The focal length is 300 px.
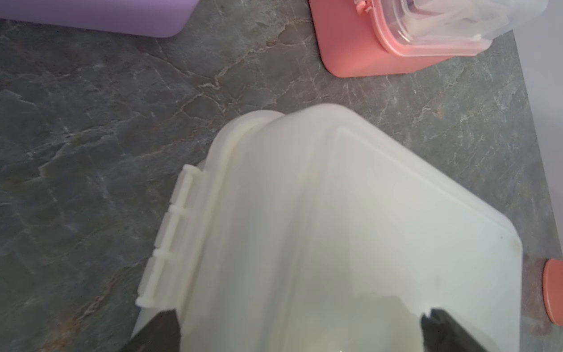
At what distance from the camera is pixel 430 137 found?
1.095 feet

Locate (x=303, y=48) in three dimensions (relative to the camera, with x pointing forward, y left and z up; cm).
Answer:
(24.7, -1.9, 10.1)

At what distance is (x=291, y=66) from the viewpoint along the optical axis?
238 mm

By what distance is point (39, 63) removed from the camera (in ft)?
0.510

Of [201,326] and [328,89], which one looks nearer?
[201,326]

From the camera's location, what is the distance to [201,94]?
19.8 cm

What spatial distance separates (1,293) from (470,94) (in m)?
0.484

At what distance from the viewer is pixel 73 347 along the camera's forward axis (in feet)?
0.510

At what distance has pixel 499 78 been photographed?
0.455 m

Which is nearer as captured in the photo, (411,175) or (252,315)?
(252,315)

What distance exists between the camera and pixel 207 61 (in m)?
0.202

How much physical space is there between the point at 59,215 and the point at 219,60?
0.413 ft

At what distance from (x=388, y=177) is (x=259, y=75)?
0.149 metres

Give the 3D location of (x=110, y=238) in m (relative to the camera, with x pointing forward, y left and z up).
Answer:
(0.167, 0.090, -0.031)

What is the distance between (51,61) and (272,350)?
17.1cm

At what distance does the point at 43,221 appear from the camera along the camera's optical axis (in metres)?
0.153

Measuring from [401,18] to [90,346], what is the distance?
25.1cm

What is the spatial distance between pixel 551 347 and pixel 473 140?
344mm

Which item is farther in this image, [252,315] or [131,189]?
[131,189]

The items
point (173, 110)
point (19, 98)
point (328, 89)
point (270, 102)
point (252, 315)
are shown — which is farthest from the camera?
point (328, 89)

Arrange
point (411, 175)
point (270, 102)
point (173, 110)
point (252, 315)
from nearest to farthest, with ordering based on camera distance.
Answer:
point (252, 315)
point (411, 175)
point (173, 110)
point (270, 102)

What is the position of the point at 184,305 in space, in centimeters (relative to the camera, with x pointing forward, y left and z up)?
(9.6, 2.9, -3.7)

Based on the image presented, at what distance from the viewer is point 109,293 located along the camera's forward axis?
0.541 ft
